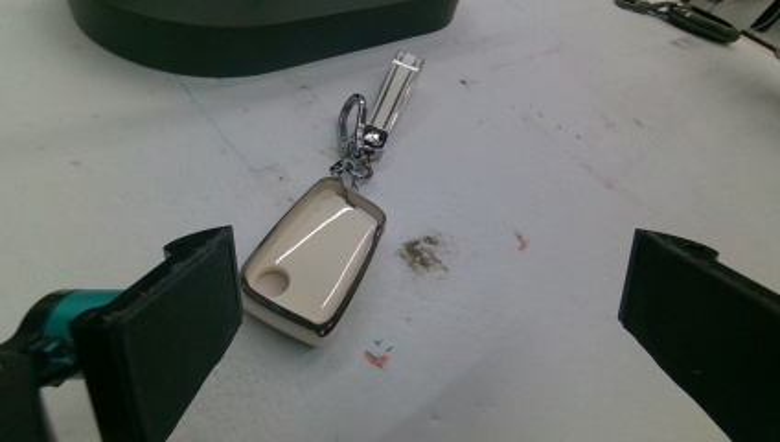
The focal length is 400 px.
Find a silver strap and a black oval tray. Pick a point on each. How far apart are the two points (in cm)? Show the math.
Silver strap: at (396, 87), depth ≈ 24.2 cm
Black oval tray: at (256, 43), depth ≈ 22.0 cm
Gap across the image ≈ 8.0 cm
Depth gap = 24.2 − 22.0 = 2.2 cm
Total distance = √(gap across the image² + depth gap²) = √(8.0² + 2.2²) = 8.3 cm
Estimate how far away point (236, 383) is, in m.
0.132
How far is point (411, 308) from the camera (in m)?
0.165
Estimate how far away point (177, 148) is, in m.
0.188
